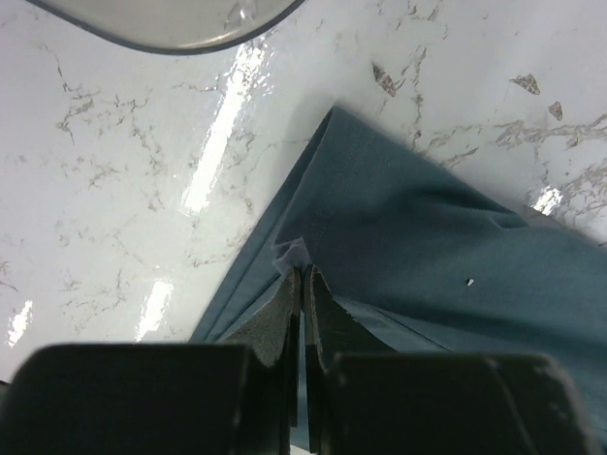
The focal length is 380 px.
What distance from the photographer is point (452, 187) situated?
7.37 inches

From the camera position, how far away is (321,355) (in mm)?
69

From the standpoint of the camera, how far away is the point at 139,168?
19.2 centimetres

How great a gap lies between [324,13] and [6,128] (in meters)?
0.161

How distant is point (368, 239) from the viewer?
0.200m

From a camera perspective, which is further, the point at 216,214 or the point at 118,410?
the point at 216,214

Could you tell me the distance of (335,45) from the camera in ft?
0.542

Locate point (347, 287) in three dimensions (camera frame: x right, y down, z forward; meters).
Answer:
(0.024, 0.033, 0.211)

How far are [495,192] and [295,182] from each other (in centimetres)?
10.2

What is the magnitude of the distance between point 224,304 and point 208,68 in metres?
0.130

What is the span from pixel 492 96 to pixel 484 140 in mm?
20

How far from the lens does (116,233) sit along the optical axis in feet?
0.682

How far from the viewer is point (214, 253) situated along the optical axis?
211mm

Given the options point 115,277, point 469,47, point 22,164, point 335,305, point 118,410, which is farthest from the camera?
point 115,277

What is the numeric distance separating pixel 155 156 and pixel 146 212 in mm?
32

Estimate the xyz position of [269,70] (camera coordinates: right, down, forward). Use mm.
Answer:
(-15, -70, 170)

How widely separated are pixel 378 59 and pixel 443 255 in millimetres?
103

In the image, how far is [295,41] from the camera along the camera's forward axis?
0.165 metres

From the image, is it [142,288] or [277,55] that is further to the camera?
[142,288]

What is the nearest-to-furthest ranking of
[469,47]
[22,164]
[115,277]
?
[469,47]
[22,164]
[115,277]

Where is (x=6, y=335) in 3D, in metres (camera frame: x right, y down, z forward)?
(-0.191, 0.069, 0.242)

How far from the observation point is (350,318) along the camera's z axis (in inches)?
3.69
